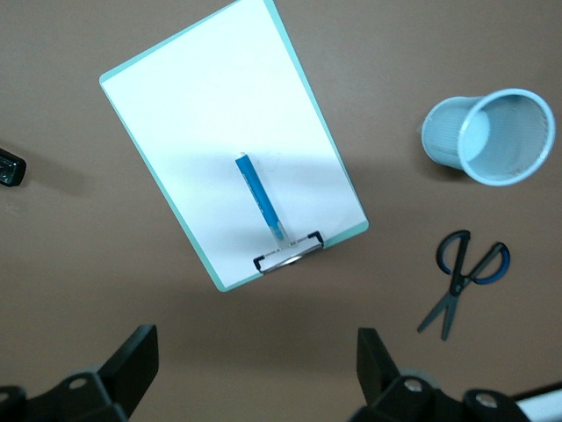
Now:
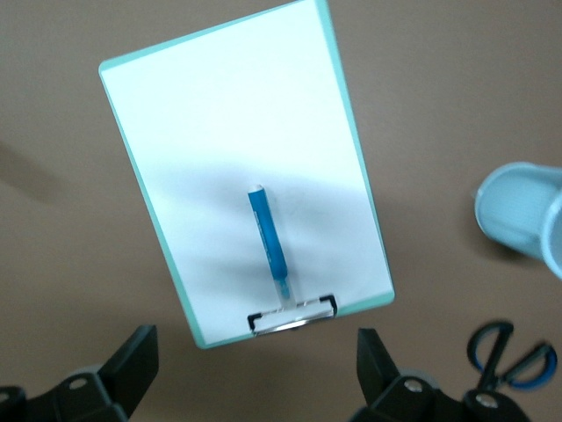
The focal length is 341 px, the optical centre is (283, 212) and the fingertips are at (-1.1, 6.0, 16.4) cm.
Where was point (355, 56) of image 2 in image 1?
[301, 33]
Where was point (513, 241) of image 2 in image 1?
[451, 161]
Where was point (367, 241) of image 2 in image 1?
[338, 183]
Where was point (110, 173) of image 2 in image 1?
[124, 164]
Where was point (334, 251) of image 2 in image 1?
[312, 195]
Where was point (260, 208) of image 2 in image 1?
[247, 170]
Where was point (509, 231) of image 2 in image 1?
[447, 154]
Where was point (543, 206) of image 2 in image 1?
[459, 127]
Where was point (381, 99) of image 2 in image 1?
[329, 65]
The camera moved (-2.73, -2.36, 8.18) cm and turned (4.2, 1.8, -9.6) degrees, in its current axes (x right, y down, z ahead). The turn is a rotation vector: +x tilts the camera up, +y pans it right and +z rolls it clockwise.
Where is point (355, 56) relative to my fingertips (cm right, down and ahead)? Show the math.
Same point in image 1: (301, 33)
Lens distortion: small
Corrected for the turn = (301, 33) rotated by (-4.2, -1.8, 9.6) degrees = (316, 68)
Parallax in x = 316 - 355 = -39 px
Pixels from centre = 316 - 283 = 33 px
Depth = (focal length · move right - pixels from centre · move ahead) / parallax = (341 · (-2.73) - 33 · 8.18) / (-39) = (-930.93 - 269.94) / (-39) = -1200.87 / (-39) = 30.8 cm
Right of the camera = (x - centre x) · depth / focal length = (355 - 283) · 30.8 / 341 = 6.5 cm
Down from the camera = (y - centre y) · depth / focal length = (56 - 212) · 30.8 / 341 = -14.1 cm
Offset = (right, down, depth) - fingertips = (6.5, -14.1, 30.8) - (-1.1, 6.0, 16.4) = (7.6, -20.1, 14.4) cm
Between the fingers? no
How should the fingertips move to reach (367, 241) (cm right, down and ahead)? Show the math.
Same point in image 1: (338, 183)
Lens distortion: small
Corrected for the turn = (338, 183) rotated by (-4.2, -1.8, 9.6) degrees = (329, 217)
Parallax in x = 329 - 367 = -38 px
Pixels from centre = 329 - 283 = 46 px
Depth = (focal length · move right - pixels from centre · move ahead) / parallax = (341 · (-2.73) - 46 · 8.18) / (-38) = (-930.93 - 376.28) / (-38) = -1307.21 / (-38) = 34.4 cm
Right of the camera = (x - centre x) · depth / focal length = (367 - 283) · 34.4 / 341 = 8.5 cm
Down from the camera = (y - centre y) · depth / focal length = (241 - 212) · 34.4 / 341 = 2.9 cm
Offset = (right, down, depth) - fingertips = (8.5, 2.9, 34.4) - (-1.1, 6.0, 16.4) = (9.6, -3.1, 18.0) cm
Between the fingers? no
